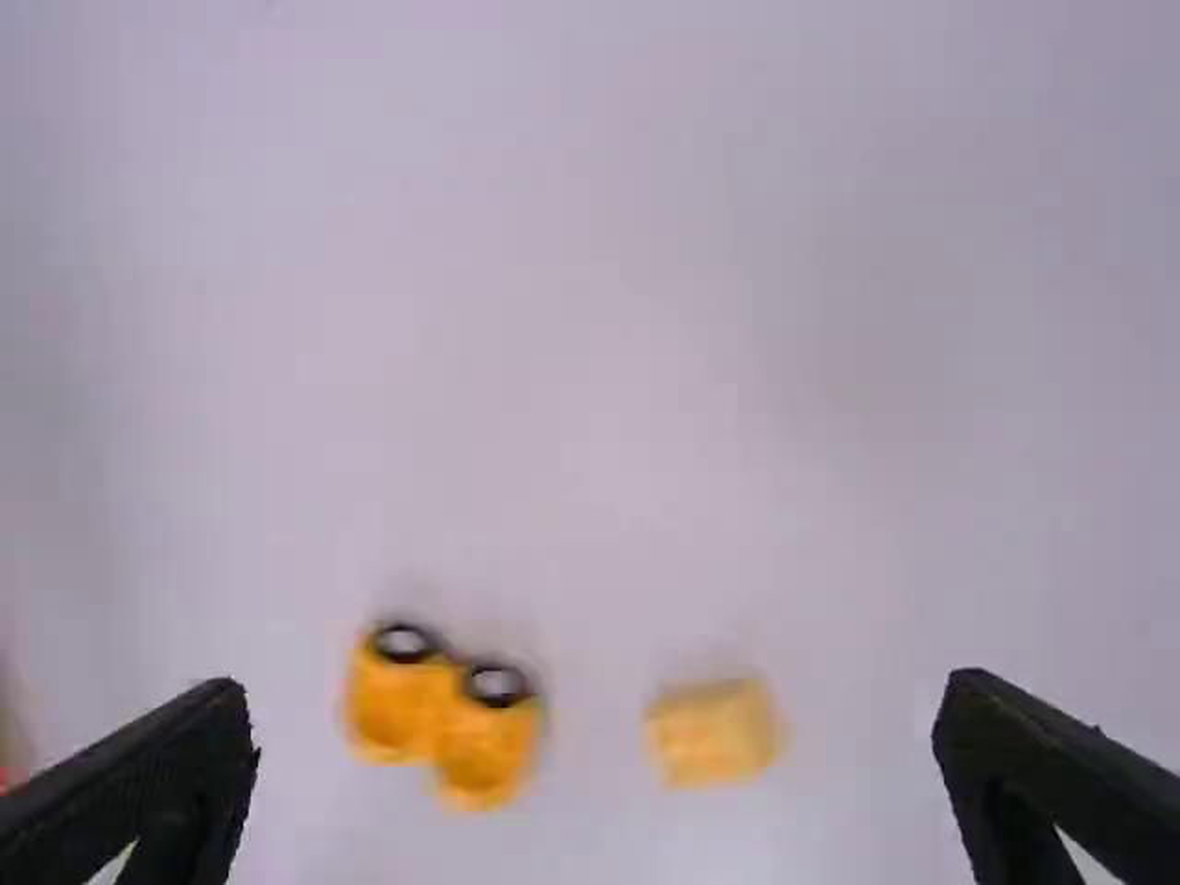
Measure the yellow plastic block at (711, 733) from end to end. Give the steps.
Actual span ≈ 5.4 cm
Endpoints: (647, 744), (778, 722)
Span in the image = √((778 - 647)² + (744 - 722)²) = 133 px
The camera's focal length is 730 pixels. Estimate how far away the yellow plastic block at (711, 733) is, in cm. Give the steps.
Depth = focal length × actual span / span in the image = 730 × 5.4 / 133 = 29.6 cm
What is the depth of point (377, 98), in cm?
29.3
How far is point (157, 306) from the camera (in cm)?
35.7
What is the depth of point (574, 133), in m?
0.269
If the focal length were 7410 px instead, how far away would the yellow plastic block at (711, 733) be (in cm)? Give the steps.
Depth = focal length × actual span / span in the image = 7410 × 5.4 / 133 = 300.9 cm
